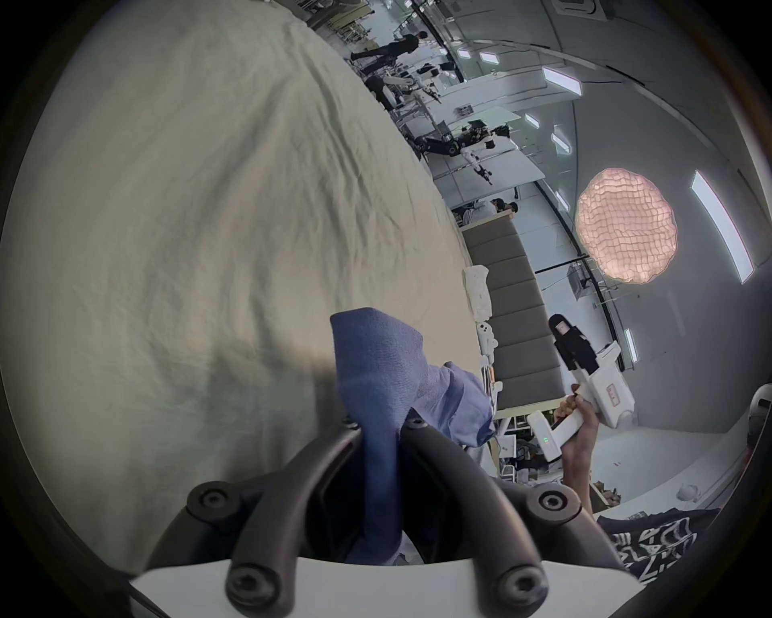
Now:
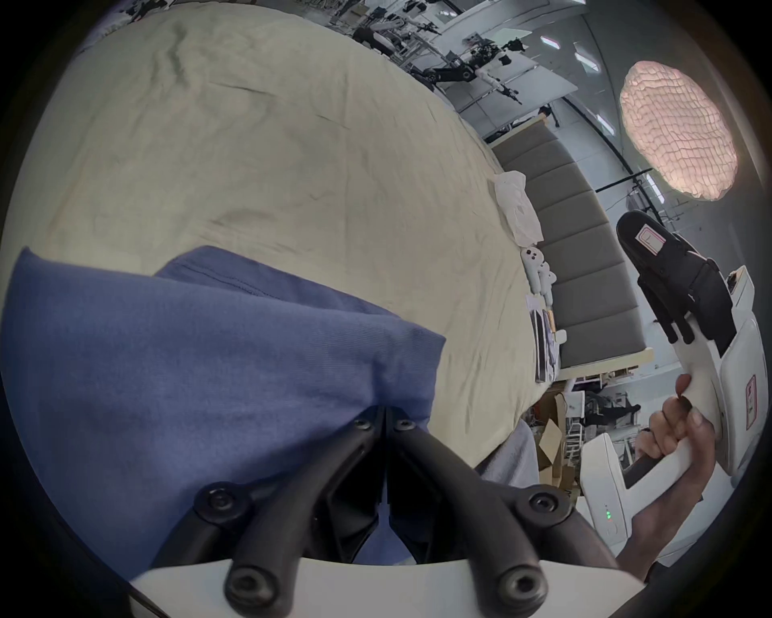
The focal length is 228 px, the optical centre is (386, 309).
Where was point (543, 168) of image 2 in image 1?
[500, 257]
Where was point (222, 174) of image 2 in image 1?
[406, 301]
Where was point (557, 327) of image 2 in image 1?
[496, 379]
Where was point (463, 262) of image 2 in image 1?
[457, 341]
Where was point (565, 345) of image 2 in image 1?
[501, 392]
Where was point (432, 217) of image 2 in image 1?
[448, 316]
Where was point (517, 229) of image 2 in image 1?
[477, 310]
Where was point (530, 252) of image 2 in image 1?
[482, 326]
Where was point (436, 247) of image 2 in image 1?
[450, 334]
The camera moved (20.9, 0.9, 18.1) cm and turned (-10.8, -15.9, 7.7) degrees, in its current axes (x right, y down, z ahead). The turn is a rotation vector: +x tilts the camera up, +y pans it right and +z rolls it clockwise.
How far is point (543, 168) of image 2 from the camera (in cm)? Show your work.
In image 1: (500, 257)
Lens distortion: too large to triangulate
Depth by eye ≈ 72.7 cm
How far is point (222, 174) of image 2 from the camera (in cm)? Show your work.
In image 1: (406, 301)
Lens distortion: too large to triangulate
Depth by eye ≈ 10.4 cm
